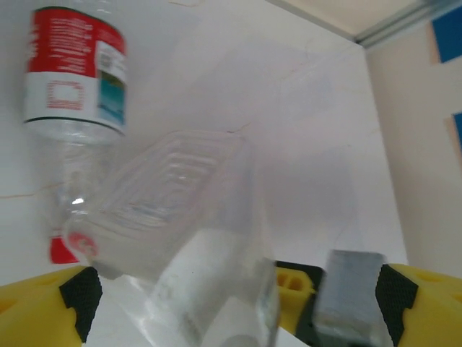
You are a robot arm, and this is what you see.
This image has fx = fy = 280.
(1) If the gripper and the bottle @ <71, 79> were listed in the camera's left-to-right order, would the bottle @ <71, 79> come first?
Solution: Yes.
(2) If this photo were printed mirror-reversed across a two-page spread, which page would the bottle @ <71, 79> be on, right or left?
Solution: Right.
